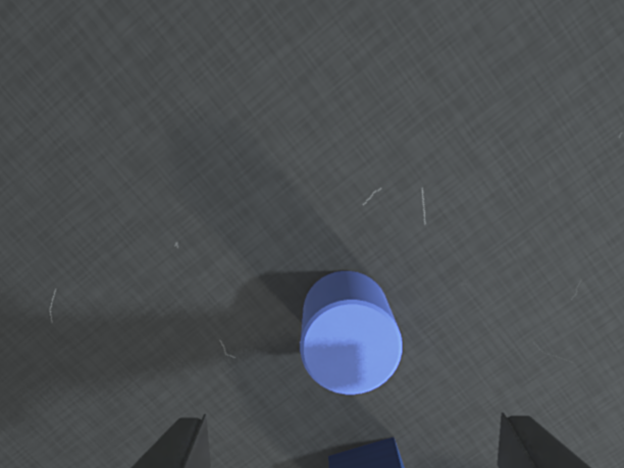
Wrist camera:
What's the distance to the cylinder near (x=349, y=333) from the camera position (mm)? 152 millimeters
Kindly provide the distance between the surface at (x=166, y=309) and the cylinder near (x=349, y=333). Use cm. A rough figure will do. 8 centimeters
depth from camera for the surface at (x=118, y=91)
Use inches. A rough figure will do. 7 inches
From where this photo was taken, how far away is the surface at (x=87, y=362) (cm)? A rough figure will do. 19 centimeters
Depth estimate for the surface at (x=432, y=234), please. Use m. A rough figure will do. 0.18 meters
